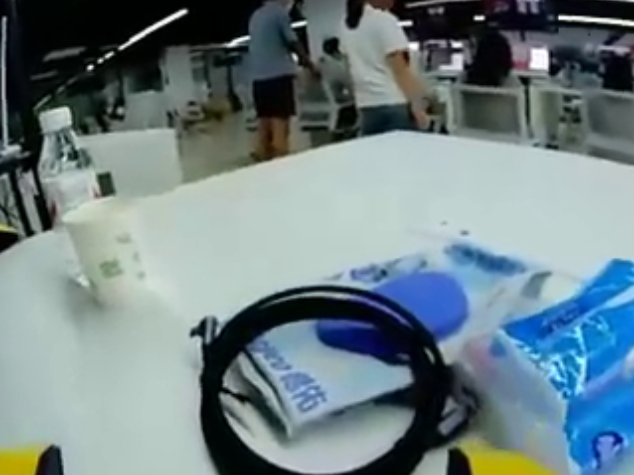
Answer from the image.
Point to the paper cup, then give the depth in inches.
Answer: (106, 251), 12.0 inches
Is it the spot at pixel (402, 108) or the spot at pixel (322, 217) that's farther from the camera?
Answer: spot at pixel (402, 108)
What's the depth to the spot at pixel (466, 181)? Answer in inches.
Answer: 24.7
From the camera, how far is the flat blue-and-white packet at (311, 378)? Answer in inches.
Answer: 8.6
